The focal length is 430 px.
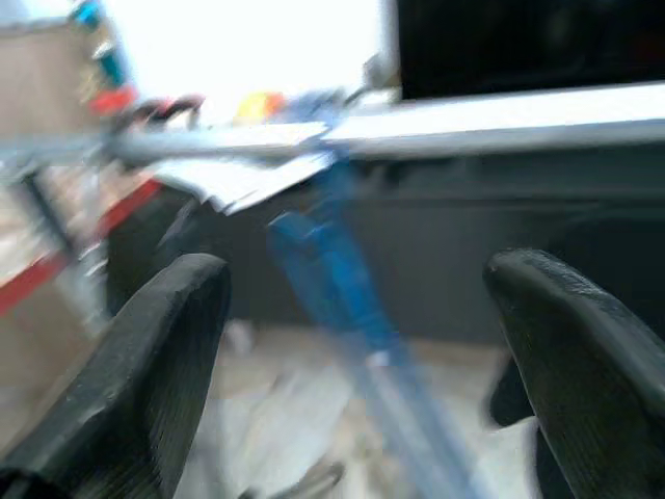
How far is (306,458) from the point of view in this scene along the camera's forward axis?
36.89 inches

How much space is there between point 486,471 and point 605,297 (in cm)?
92.8

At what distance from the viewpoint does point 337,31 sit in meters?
0.92

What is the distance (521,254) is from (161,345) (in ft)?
0.26

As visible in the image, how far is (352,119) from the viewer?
0.16m

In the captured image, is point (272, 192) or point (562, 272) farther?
point (272, 192)

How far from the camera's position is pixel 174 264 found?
0.297ft

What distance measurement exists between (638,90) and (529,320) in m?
0.09

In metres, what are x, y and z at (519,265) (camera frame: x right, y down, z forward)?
(0.040, 0.004, 0.092)

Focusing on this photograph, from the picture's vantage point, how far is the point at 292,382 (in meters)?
1.12

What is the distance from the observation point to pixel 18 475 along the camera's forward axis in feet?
0.17

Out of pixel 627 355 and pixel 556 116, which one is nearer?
pixel 627 355

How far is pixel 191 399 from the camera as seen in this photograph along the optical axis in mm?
79

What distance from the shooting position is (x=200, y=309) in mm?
80

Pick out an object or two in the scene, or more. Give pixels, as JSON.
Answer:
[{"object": "blurred blue hanger", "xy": [342, 300]}]

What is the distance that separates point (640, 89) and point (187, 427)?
0.495 feet

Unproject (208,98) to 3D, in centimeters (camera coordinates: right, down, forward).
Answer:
(-33.7, -38.9, 108.6)
